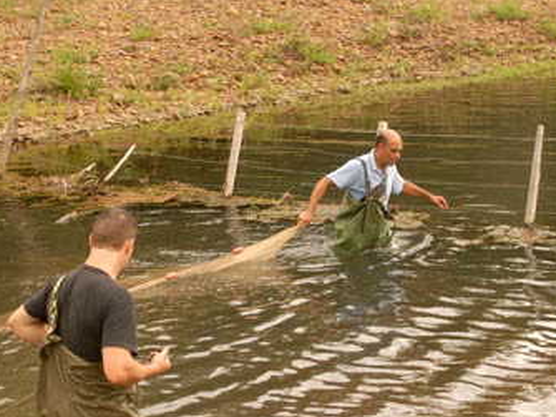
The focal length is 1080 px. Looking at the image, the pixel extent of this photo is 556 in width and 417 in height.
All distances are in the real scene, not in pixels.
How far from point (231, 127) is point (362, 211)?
10.5 meters

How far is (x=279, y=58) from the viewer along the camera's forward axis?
85.9 ft

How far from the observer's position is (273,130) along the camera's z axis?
20.6 meters

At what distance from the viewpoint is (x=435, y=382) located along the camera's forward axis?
782cm

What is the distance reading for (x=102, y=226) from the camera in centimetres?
458

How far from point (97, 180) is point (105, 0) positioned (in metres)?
14.5

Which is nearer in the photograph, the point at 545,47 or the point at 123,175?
the point at 123,175

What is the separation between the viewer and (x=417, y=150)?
17.9 meters

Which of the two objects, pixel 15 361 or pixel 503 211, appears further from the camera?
pixel 503 211

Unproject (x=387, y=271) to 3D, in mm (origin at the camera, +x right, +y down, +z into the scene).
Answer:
(1117, 648, 11124)

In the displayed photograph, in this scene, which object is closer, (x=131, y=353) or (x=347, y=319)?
(x=131, y=353)

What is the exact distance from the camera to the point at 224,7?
93.1 ft

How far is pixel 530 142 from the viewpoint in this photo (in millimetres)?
18228

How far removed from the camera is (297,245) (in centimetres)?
1234

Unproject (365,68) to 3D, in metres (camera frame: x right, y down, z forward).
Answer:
(2.13, -3.39, 26.84)

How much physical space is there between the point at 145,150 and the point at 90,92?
13.3 feet

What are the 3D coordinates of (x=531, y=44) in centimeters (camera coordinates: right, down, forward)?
(670, -432, 2940)

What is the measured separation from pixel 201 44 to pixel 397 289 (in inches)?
645

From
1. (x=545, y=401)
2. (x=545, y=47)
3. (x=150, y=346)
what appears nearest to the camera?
(x=545, y=401)

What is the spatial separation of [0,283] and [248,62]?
15.4m

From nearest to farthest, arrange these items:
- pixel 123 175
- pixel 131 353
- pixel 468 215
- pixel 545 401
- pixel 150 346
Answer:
1. pixel 131 353
2. pixel 545 401
3. pixel 150 346
4. pixel 468 215
5. pixel 123 175

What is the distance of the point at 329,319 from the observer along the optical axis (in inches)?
375

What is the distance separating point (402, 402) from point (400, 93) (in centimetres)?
1798
